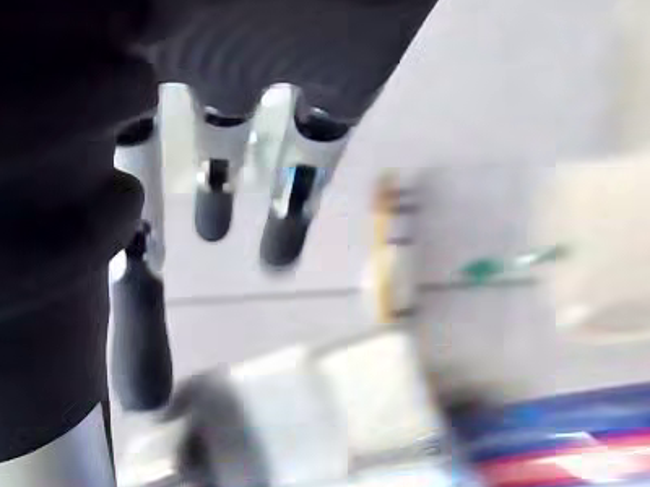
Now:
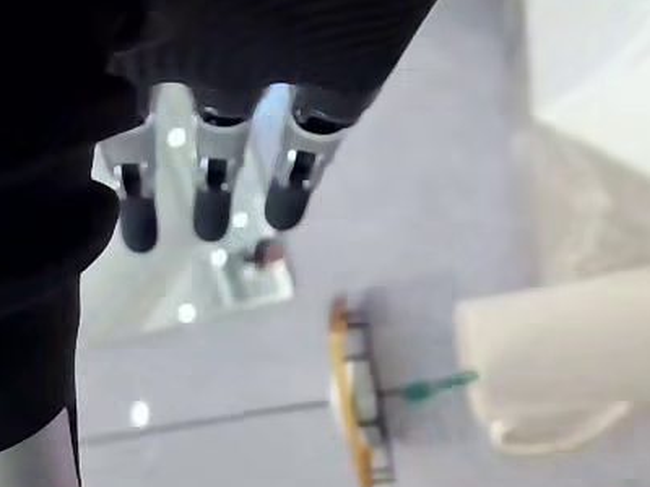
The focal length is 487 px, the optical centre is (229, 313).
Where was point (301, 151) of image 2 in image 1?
on the gripper
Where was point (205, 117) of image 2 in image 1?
on the gripper
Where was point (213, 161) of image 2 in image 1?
on the gripper
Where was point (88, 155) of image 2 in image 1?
on the gripper
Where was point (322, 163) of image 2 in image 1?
on the gripper
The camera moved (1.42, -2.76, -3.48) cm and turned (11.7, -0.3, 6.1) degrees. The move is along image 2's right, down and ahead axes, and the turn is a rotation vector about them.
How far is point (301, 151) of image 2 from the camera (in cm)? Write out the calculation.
Same point in image 1: it moves with the camera, so can't triangulate
Estimated depth ≈ 14.1 cm
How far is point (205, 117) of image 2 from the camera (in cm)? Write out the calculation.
Same point in image 1: it moves with the camera, so can't triangulate
Estimated depth ≈ 13.1 cm
